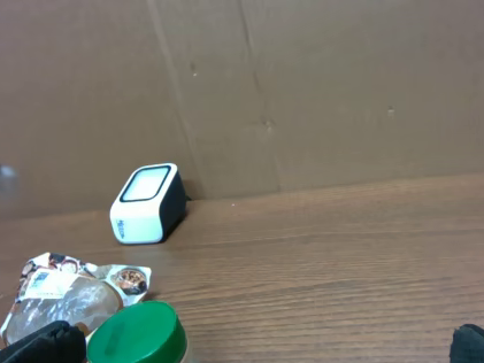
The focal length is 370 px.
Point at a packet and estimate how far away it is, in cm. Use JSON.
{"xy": [74, 291], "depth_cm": 40.0}
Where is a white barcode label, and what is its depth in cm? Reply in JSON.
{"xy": [51, 282], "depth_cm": 41.0}
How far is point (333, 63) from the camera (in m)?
0.55
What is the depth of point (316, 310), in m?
0.37
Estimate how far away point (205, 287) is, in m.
0.45
